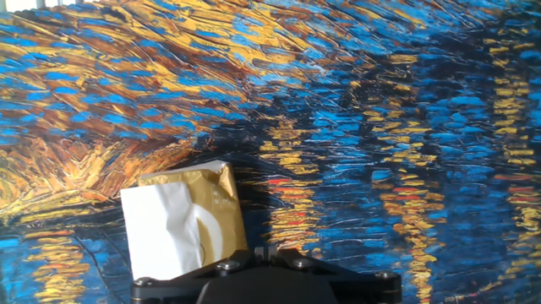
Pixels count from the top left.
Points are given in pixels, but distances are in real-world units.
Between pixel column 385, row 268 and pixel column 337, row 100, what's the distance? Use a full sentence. Going straight from pixel column 385, row 268 to pixel column 337, row 100 covers 0.199m.
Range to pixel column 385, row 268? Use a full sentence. The depth at pixel column 385, row 268 is 0.437m.
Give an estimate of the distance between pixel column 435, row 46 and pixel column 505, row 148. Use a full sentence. The Euclidean distance from pixel column 435, row 46 to pixel column 505, row 148 measures 0.146m.
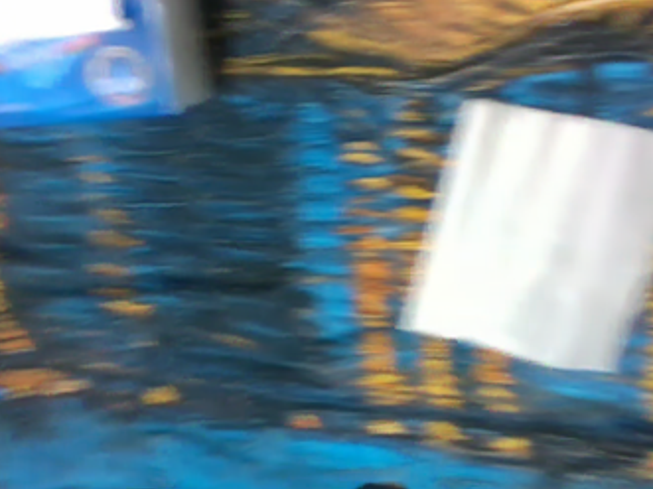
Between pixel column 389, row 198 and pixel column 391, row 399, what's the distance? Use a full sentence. Going straight from pixel column 389, row 198 to pixel column 391, row 399 covers 0.128m.
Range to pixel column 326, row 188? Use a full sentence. The depth at pixel column 326, row 188 is 0.498m.
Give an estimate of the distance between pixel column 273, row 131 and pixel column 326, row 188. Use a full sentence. The Euclidean distance from pixel column 273, row 131 to pixel column 326, row 188 measures 0.044m.
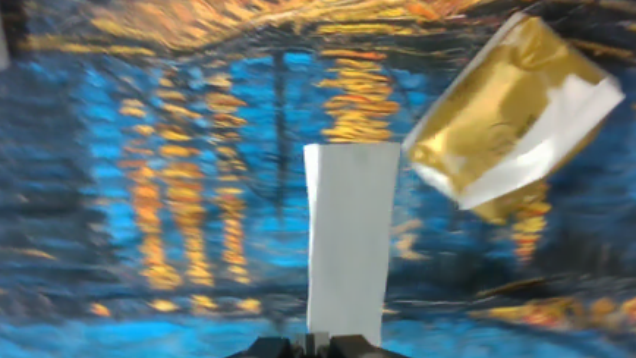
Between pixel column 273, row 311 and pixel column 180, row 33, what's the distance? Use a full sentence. Going straight from pixel column 273, row 311 to pixel column 180, row 33 covers 0.248m.
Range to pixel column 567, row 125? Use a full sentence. The depth at pixel column 567, row 125 is 0.426m.
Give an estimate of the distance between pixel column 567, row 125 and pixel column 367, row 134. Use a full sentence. The Euclidean distance from pixel column 567, row 125 to pixel column 367, row 134 measures 0.155m.
